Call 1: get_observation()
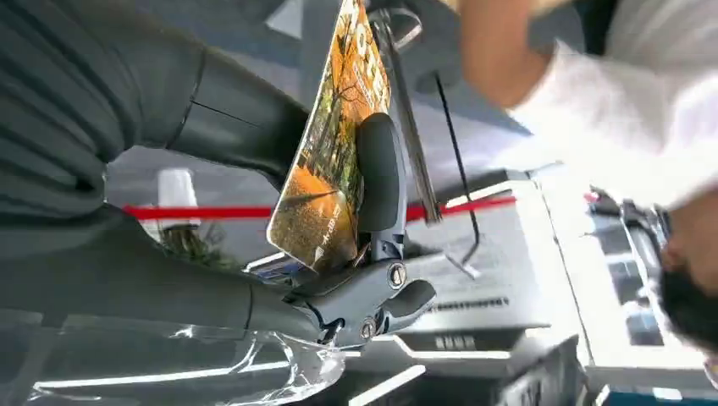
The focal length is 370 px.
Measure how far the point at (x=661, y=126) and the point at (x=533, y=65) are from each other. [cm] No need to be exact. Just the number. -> 19
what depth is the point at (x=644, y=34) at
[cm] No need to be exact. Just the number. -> 55
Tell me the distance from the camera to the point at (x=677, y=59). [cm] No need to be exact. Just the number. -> 51
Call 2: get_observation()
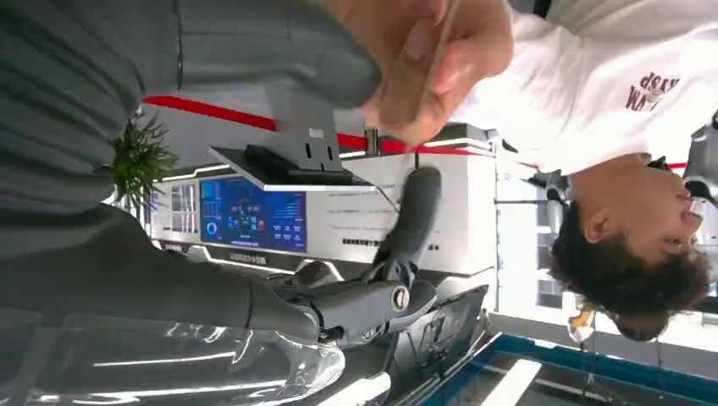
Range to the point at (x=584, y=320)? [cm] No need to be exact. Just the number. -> 155
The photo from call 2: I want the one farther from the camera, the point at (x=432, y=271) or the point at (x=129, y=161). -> point at (x=432, y=271)
